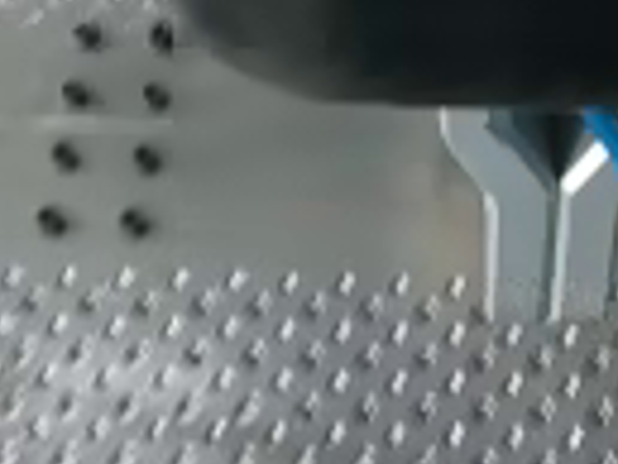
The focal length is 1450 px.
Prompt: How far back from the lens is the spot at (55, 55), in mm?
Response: about 593 mm

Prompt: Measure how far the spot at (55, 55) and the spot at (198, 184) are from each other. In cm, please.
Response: about 8.9 cm

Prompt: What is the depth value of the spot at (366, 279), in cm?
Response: about 52.6 cm

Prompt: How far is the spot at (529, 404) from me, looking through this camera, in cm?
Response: about 49.4 cm

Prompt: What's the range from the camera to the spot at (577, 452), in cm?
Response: about 48.3 cm

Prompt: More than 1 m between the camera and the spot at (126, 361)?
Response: no

